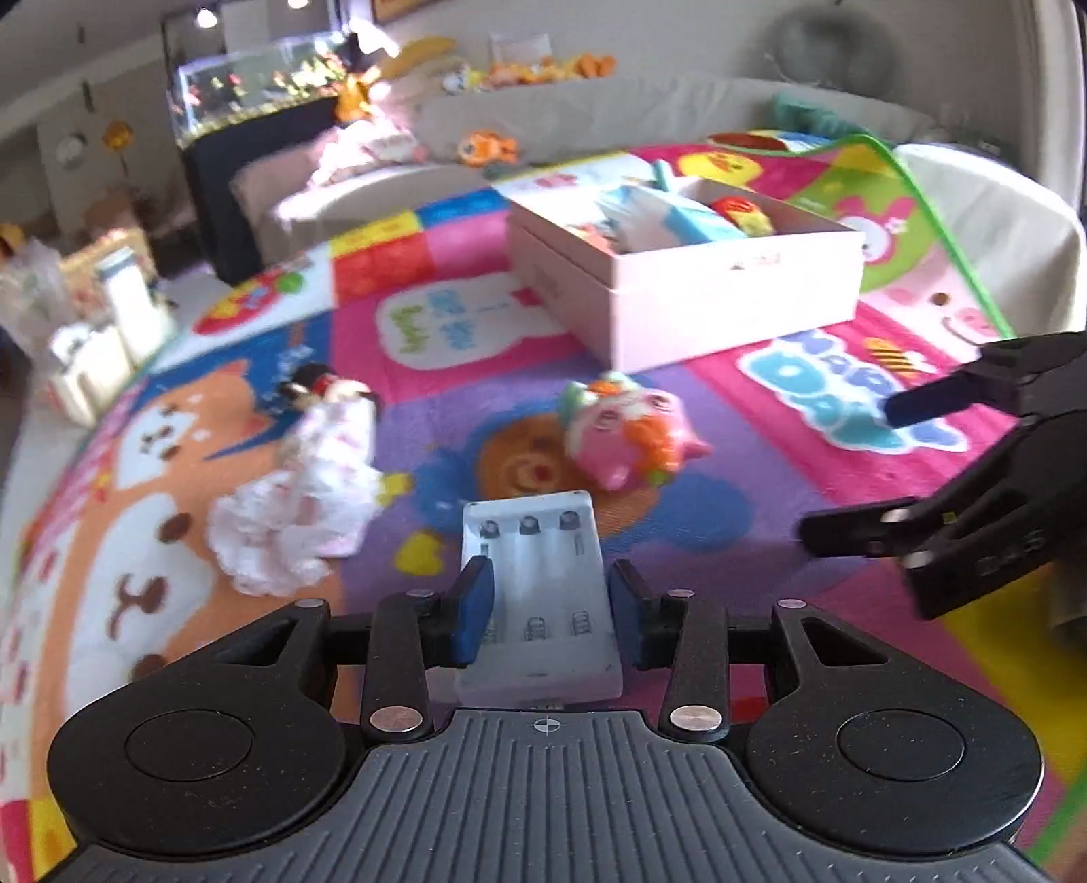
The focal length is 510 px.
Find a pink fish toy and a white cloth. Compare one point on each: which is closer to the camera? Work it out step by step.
Pink fish toy: at (628, 433), depth ≈ 18.5 cm
White cloth: at (311, 510), depth ≈ 16.1 cm
Compare the depths: 16.1 < 18.5
Closer: white cloth
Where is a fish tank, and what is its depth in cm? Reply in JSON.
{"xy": [217, 93], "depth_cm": 153.0}
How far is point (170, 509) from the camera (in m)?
0.217
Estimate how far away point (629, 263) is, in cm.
23.6
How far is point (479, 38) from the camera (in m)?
1.518
